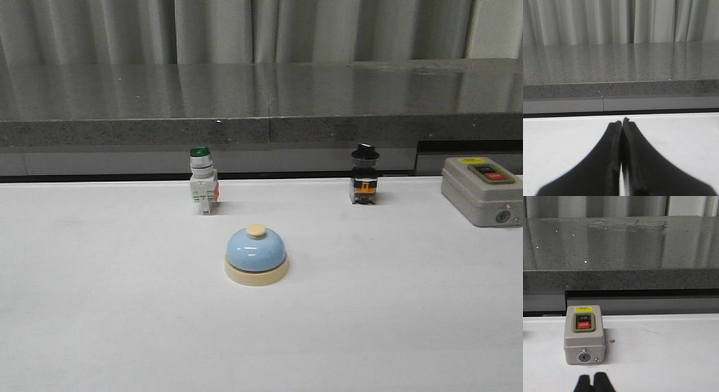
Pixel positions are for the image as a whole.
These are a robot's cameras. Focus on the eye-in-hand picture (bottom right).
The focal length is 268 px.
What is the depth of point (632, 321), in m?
0.505
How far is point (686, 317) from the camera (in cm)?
51.6
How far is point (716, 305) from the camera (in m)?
0.525
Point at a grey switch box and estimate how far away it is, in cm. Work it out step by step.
Pixel: (584, 335)
Edge pixels: (564, 335), (604, 335)
Span in the image = 604 - 564 = 40 px
Real span ≈ 5.7 cm
Distance = focal length × real span / span in the image = 268 × 5.7 / 40 = 38.2 cm
